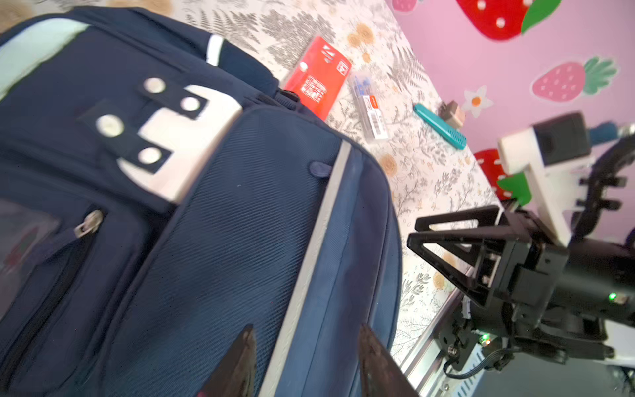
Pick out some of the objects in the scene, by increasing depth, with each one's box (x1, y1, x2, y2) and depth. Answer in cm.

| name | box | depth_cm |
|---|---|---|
| navy blue backpack | [0, 7, 402, 397] | 17.8 |
| red box | [283, 36, 352, 120] | 37.0 |
| clear plastic pack | [348, 72, 390, 143] | 38.4 |
| small brown block | [439, 101, 465, 130] | 46.4 |

